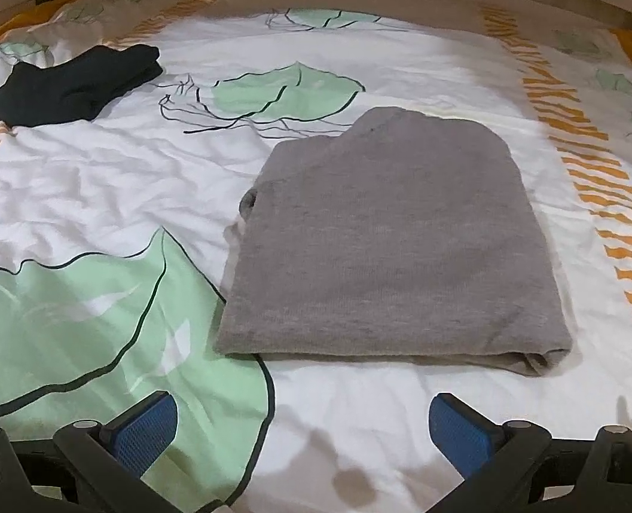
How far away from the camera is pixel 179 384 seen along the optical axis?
0.238 m

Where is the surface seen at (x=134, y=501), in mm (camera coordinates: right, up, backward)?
(-31, -41, -63)

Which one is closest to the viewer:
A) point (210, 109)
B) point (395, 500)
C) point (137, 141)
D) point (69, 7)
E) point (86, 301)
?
point (395, 500)

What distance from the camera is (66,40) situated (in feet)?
2.539

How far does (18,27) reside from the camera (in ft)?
2.742

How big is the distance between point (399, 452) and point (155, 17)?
1.132 metres

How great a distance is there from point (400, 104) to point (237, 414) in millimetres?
468

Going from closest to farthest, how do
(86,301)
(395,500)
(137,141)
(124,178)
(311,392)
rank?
(395,500)
(311,392)
(86,301)
(124,178)
(137,141)

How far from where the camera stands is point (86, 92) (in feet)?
1.798

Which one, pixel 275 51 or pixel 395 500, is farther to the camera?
pixel 275 51

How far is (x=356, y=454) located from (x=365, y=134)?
249 millimetres

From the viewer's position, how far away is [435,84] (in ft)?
2.071

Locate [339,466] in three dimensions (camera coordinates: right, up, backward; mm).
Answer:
(12, -104, -204)

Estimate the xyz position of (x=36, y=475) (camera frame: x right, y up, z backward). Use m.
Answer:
(-0.061, -0.046, -0.074)

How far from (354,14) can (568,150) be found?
2.062ft

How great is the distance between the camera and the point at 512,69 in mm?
704

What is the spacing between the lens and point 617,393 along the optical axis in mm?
229

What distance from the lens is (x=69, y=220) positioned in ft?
1.184

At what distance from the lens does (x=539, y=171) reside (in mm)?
446

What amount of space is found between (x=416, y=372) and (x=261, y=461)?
0.101 metres

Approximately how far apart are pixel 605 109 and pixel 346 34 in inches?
19.59

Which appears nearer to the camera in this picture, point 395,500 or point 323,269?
point 395,500
